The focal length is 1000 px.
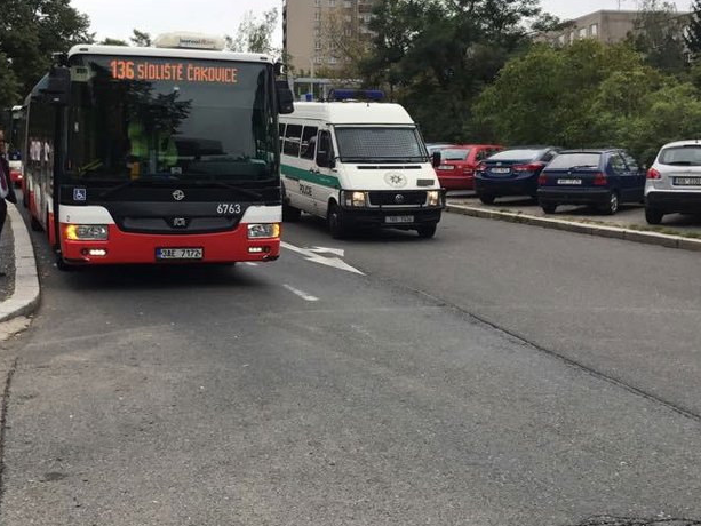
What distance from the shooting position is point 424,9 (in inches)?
2631

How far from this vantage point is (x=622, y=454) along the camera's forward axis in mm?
5282

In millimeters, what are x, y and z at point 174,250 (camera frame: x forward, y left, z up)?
(11182, 1983, 135)

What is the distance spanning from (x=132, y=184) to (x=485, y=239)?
8136 millimetres

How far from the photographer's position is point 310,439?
5.49 metres

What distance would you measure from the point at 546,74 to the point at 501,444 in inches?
1317

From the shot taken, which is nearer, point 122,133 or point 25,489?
point 25,489

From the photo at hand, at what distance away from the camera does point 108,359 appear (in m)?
7.61

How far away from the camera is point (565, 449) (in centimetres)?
535

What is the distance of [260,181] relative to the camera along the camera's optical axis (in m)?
11.5

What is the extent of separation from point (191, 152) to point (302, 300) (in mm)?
2150

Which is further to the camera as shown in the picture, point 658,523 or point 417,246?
point 417,246

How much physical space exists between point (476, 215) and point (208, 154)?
13.1 meters

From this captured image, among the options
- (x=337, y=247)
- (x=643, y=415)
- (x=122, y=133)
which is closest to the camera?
(x=643, y=415)

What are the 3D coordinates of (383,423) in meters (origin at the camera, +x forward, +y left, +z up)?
(5.82, -0.19, -0.93)

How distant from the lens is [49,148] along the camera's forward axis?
12.6 metres

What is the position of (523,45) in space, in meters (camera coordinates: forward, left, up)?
(64.46, -11.15, 14.08)

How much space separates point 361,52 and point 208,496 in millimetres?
67806

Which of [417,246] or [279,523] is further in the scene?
[417,246]

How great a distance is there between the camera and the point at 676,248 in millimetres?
16630

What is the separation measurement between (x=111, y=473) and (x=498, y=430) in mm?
2164

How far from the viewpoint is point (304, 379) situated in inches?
273

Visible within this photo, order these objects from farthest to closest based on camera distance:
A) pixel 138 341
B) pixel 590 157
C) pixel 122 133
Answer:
pixel 590 157 → pixel 122 133 → pixel 138 341
